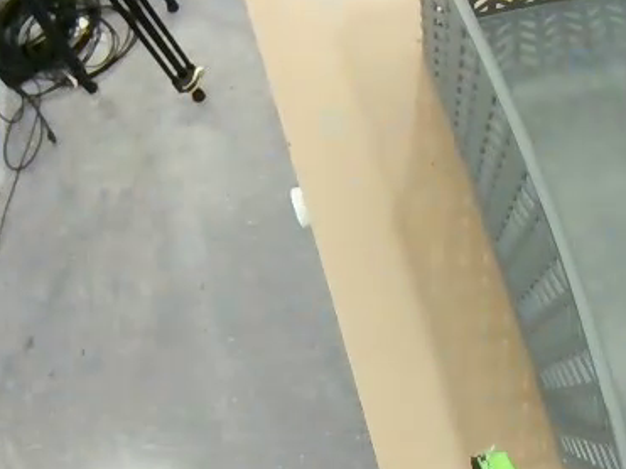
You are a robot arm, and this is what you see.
(1) Compared with the surface at (183, 179), is the surface at (544, 338) closer to the camera?
Solution: Yep.
(2) Looking from the camera, how much further away is the surface at (83, 37) than the surface at (184, 326)? A rough figure will do. Spell it out.
Solution: Twenty-six centimetres.
(3) distance camera the surface at (201, 280)
A rough figure will do. Spell it out.
Solution: One hundred twenty-eight centimetres.
(4) Checking: how far is the surface at (343, 297) from my camera right now? A rough figure will do. Spell it out.
Solution: Thirty-three centimetres.
(5) The surface at (238, 284) — depth? A rough figure will do. Spell it out.
Solution: One hundred twenty-six centimetres.
(6) Roughly how far is the surface at (183, 179) from the surface at (184, 326) in the actual scene? A rough figure will do. Spell it out.
Solution: Thirty-three centimetres.
